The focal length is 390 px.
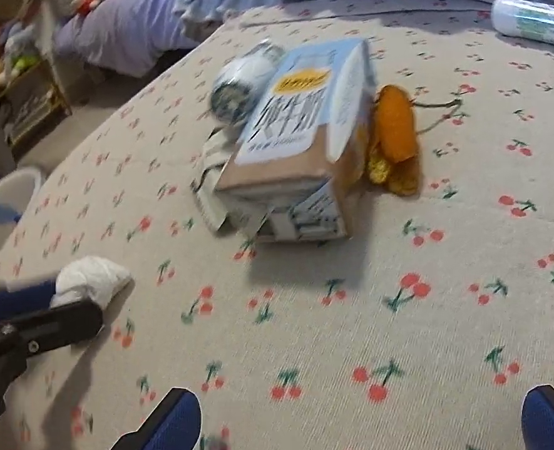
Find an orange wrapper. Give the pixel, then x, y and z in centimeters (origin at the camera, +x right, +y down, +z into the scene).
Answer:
(396, 141), at (5.2, -3.8, 16.4)

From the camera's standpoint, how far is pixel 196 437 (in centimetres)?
10.5

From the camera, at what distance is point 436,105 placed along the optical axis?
0.212 metres

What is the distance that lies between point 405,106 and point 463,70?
10.5cm

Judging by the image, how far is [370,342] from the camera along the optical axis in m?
0.126

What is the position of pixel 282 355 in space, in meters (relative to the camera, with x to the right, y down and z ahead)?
(0.001, 0.047, 0.133)

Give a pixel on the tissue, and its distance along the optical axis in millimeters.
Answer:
(92,276), 172 millimeters

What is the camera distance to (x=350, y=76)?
0.169 metres

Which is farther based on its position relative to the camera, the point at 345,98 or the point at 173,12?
the point at 173,12

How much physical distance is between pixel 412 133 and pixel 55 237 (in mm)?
242

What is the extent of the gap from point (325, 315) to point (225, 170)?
0.225ft

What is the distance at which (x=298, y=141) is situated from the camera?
0.475ft

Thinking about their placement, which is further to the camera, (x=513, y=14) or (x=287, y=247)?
(x=513, y=14)

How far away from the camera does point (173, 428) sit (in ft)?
0.299

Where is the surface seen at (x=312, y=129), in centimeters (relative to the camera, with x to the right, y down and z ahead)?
(1.3, -3.7, 14.6)

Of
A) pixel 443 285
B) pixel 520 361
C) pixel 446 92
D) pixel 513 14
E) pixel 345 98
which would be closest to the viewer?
pixel 520 361

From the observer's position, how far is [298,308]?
14.5cm

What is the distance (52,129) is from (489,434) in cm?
195.5

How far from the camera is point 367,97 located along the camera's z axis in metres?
0.179
